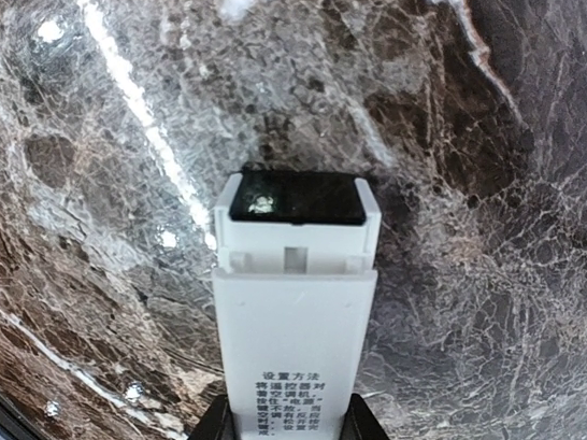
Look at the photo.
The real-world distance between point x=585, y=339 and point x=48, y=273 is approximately 20 cm.
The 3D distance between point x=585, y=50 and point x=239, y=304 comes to 10 cm.
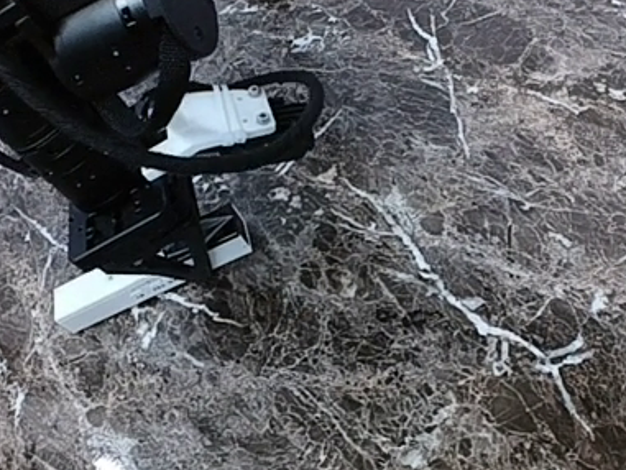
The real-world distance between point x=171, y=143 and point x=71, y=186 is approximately 6 cm.
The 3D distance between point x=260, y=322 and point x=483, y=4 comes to 32 cm.
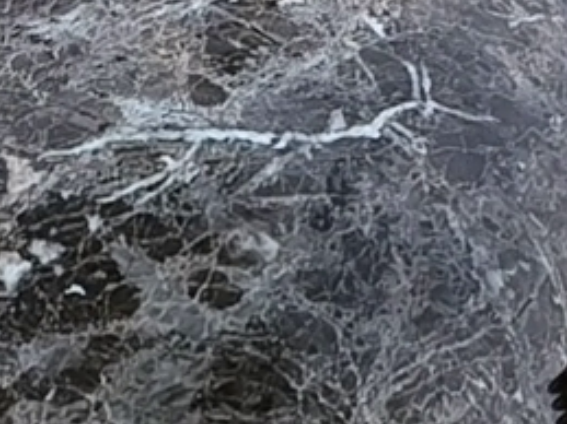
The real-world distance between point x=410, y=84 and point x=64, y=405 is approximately 23 cm.
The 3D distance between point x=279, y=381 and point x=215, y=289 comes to 4 cm.
